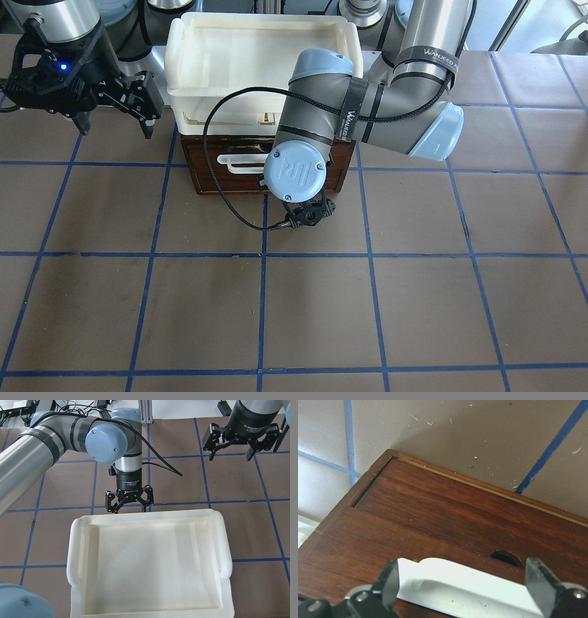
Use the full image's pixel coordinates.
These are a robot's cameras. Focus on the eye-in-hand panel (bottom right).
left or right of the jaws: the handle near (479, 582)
right
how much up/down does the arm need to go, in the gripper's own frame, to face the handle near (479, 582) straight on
2.2 cm down
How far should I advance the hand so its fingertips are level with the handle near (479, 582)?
approximately 0.7 cm
